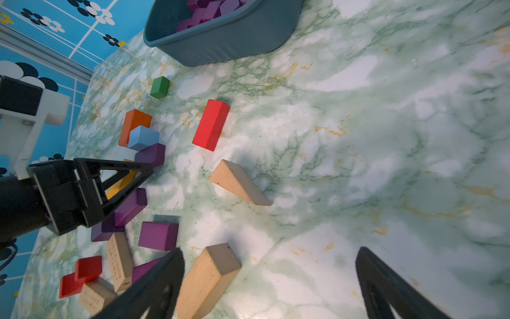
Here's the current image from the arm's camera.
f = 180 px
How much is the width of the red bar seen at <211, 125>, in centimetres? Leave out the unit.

3.0

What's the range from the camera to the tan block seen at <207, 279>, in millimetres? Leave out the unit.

151

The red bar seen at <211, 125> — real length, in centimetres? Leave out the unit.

5.9

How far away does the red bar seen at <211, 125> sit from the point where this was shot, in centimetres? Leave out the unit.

22.1

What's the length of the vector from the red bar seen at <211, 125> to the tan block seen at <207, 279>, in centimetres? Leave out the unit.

15.2

